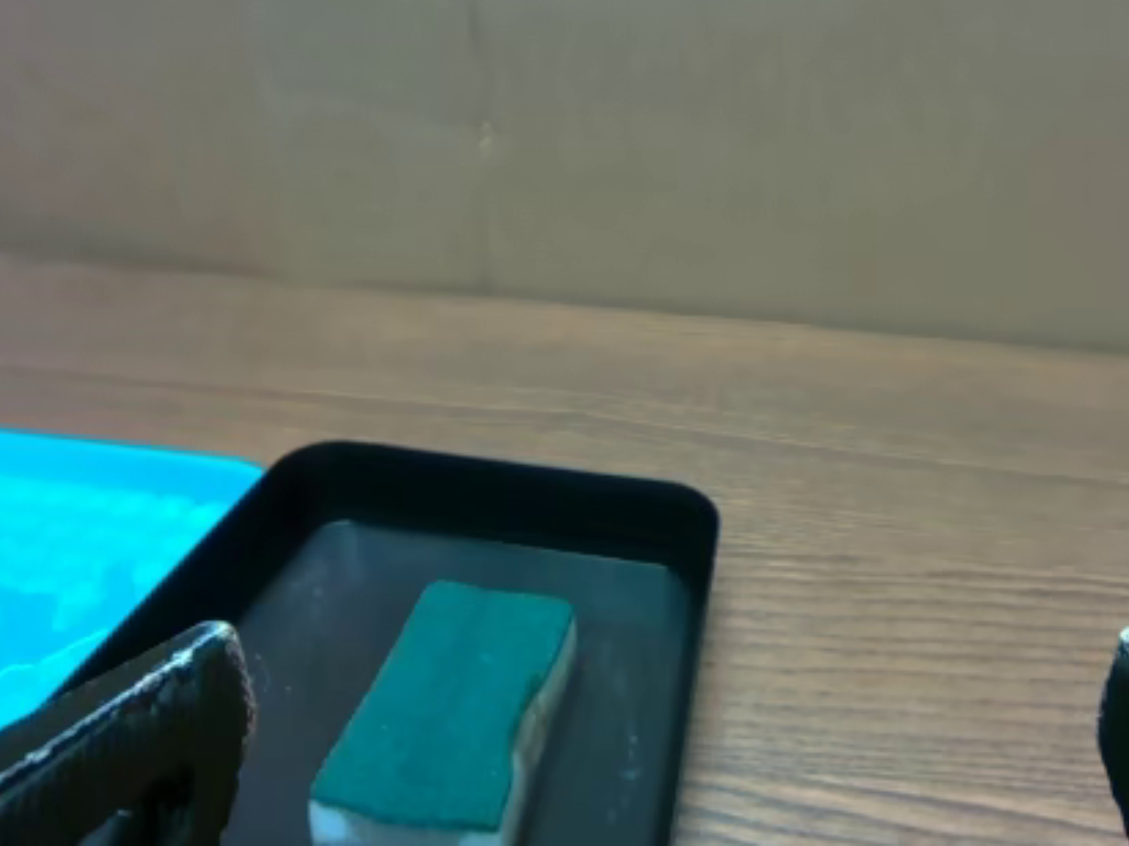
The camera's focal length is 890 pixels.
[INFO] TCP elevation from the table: 18 cm
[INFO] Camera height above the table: 26 cm
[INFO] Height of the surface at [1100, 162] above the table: 13 cm
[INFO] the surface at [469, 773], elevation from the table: 3 cm
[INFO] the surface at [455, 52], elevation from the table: 17 cm
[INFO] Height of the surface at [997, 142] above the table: 14 cm
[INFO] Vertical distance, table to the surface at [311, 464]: 4 cm
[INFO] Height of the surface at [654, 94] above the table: 15 cm
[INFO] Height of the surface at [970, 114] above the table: 16 cm
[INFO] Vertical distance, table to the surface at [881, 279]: 4 cm
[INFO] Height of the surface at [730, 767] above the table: 0 cm
